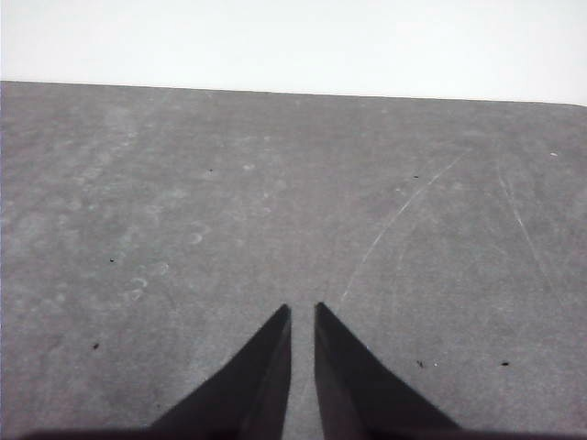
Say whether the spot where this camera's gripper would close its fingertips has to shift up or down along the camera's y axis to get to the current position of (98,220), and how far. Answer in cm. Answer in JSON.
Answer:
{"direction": "up", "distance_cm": 2.8}

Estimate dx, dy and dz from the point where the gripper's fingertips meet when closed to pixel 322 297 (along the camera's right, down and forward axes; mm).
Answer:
(14, 27, 172)

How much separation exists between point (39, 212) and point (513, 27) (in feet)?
2.13

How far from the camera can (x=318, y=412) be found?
22.3 cm

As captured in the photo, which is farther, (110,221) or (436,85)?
(436,85)

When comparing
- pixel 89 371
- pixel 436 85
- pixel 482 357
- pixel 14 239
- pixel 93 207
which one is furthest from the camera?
pixel 436 85

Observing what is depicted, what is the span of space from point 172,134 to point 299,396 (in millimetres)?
394

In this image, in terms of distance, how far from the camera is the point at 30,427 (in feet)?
0.68

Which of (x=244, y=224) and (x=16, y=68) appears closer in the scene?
(x=244, y=224)

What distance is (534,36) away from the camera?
1.996ft

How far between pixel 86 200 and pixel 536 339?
0.38m

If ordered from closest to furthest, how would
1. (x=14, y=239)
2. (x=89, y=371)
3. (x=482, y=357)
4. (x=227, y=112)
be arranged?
(x=89, y=371), (x=482, y=357), (x=14, y=239), (x=227, y=112)

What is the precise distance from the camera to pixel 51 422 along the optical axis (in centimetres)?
21.1

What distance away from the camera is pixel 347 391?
0.08 metres

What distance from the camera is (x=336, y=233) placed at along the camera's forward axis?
1.184ft

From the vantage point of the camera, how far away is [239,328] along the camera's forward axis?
10.57 inches

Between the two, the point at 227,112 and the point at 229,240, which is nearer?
the point at 229,240

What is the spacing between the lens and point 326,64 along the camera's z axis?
0.64m

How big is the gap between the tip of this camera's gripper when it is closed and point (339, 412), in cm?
4.1

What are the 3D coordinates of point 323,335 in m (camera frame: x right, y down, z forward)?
(0.005, 0.029, 0.100)

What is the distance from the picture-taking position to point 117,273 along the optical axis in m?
0.31

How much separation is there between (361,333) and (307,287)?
0.05m

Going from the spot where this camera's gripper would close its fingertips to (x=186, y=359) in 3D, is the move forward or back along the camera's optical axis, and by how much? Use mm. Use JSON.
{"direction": "forward", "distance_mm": 124}

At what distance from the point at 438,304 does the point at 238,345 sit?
5.62 inches

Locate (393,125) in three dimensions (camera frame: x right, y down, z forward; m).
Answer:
(0.132, -0.133, 0.585)

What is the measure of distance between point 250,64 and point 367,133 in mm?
227

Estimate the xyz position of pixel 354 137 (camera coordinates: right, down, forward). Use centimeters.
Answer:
(7.0, -10.6, 54.0)
